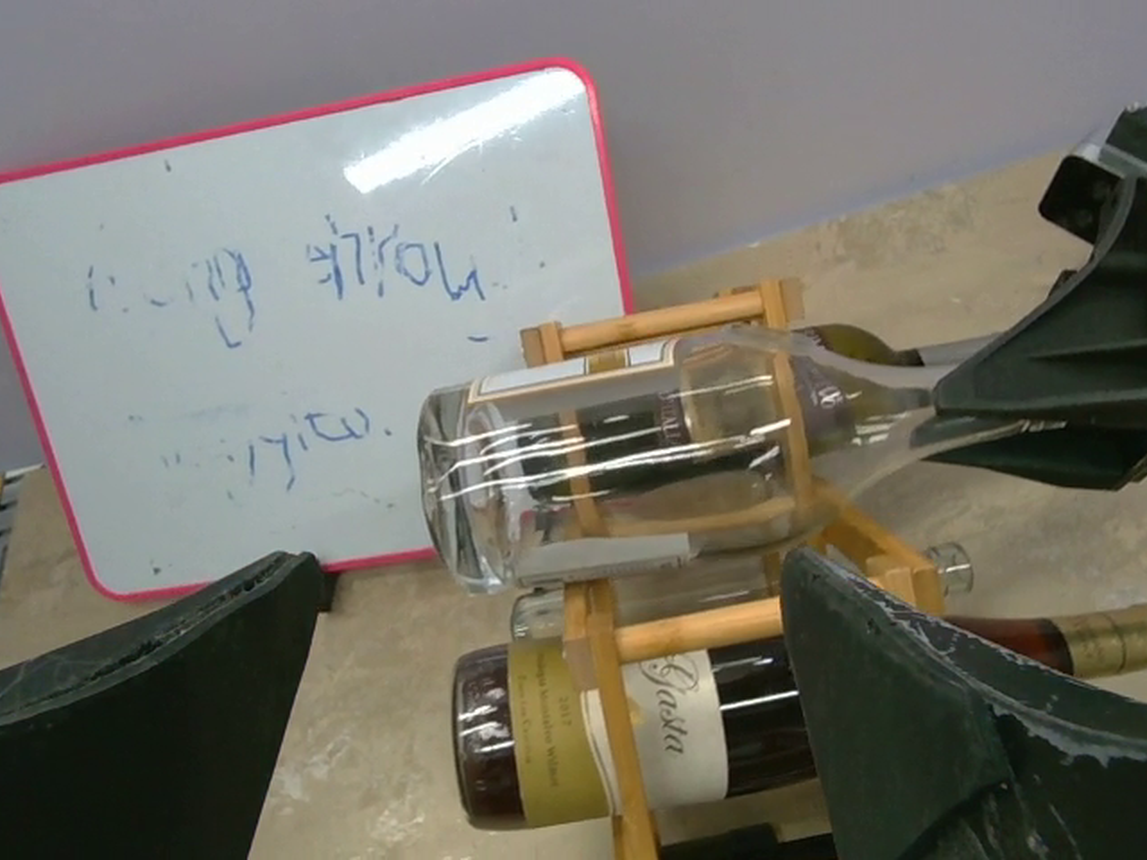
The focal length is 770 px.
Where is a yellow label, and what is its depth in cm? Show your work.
Position in the image: (561, 789)
Opposite edges: (516, 737), (585, 724)
Size in the image = sqrt((585 - 516)^2 + (737 - 724)^2) = 70 px
True size: about 2.6 cm
Depth = focal length * true size / size in the image = 770 * 2.6 / 70 = 28.6 cm
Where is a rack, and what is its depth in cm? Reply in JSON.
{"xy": [604, 645], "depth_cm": 25.9}
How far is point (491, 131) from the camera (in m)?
0.470
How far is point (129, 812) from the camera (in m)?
0.086
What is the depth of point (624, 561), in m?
0.289
